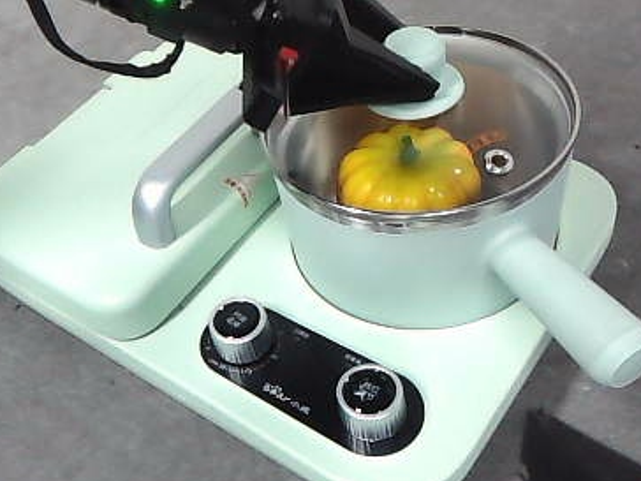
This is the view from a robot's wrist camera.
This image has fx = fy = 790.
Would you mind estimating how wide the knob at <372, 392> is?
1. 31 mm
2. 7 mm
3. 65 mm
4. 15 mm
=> 1
